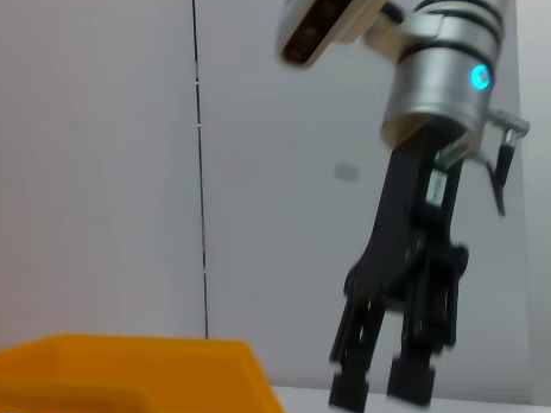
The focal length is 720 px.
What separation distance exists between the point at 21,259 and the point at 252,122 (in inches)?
14.35

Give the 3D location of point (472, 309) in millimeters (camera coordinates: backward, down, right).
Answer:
(-828, 118, 225)

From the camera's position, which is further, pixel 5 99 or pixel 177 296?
pixel 177 296

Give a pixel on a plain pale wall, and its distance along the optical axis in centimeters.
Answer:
(61, 126), 70.6 centimeters

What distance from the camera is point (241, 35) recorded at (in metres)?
0.922

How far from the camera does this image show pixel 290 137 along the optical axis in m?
0.901

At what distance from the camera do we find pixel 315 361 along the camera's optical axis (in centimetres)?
89.7

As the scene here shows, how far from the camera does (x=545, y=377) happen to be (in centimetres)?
231.4

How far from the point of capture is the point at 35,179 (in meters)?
0.670

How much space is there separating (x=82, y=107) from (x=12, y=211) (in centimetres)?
14.4

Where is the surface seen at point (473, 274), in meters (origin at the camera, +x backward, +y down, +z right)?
(-0.827, 0.078, 0.226)

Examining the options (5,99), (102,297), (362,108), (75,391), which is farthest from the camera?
(362,108)

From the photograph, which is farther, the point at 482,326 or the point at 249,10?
the point at 249,10

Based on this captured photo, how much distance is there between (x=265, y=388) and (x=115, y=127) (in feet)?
1.196

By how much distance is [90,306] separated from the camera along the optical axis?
2.420 ft

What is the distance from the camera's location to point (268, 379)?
36.28 inches

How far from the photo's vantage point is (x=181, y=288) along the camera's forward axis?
0.902 meters

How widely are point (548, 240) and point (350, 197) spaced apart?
5.308 feet
